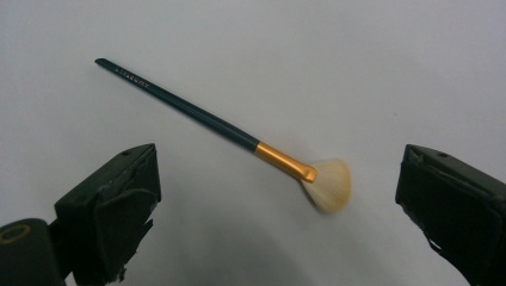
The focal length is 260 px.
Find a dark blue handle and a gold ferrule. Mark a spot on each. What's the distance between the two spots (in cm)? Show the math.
Dark blue handle: at (216, 124), depth ≈ 14.7 cm
Gold ferrule: at (267, 153), depth ≈ 14.2 cm
Difference across the image ≈ 3.3 cm
Depth difference = 14.7 - 14.2 = 0.5 cm
Straight-line distance = sqrt(difference across the image^2 + depth difference^2) = sqrt(3.3^2 + 0.5^2) = 3.3 cm
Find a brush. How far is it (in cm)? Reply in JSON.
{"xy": [324, 175], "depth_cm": 14.0}
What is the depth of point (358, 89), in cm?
15.3
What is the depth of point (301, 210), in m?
0.14
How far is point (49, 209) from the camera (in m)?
0.14
